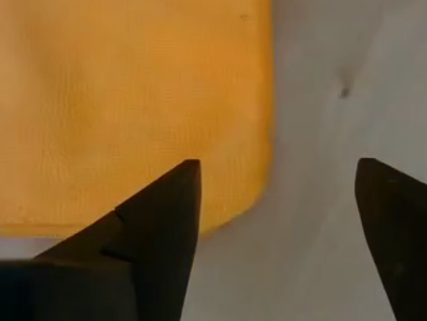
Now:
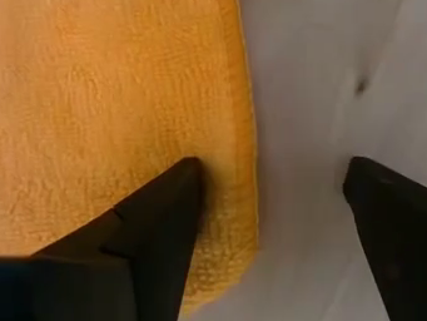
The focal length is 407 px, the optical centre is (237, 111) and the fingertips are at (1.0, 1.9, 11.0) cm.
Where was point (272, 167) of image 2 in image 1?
[280, 141]
